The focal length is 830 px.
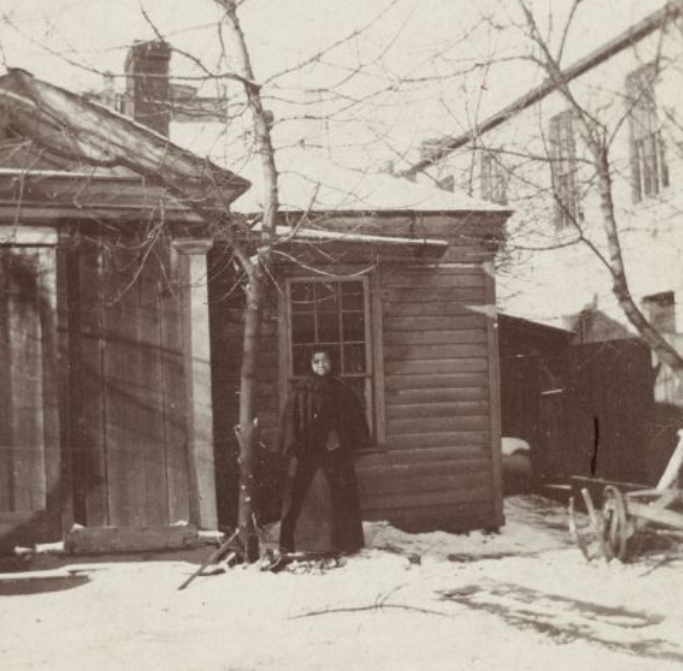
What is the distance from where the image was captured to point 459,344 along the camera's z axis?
400 inches

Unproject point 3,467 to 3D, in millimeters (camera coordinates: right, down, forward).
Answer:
(-2946, 1155, 7156)

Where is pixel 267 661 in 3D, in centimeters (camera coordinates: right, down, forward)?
(-46, 200, 510)

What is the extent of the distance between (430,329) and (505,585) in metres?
3.80

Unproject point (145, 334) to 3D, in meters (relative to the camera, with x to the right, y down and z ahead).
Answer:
(-1.79, -0.01, 7.50)

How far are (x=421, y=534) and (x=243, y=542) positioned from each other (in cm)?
302

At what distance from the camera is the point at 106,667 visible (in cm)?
494

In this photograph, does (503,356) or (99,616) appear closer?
(99,616)

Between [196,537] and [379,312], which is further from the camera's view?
[379,312]

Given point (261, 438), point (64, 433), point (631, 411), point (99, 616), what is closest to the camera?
point (99, 616)

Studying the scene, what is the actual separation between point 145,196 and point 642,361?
779cm

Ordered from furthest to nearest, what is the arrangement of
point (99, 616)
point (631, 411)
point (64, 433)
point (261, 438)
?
point (631, 411) → point (261, 438) → point (64, 433) → point (99, 616)

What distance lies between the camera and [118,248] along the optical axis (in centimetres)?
746

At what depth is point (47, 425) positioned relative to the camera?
722 cm

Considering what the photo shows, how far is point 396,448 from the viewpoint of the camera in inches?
390

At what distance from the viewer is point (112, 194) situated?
23.6 ft

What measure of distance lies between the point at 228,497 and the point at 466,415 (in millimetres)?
3095

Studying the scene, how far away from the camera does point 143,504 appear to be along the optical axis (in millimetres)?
7386

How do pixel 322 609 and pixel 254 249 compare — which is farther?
pixel 254 249

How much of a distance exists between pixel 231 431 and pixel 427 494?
100 inches

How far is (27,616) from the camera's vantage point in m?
5.79

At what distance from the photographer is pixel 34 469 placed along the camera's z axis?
7205mm

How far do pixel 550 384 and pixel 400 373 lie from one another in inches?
140
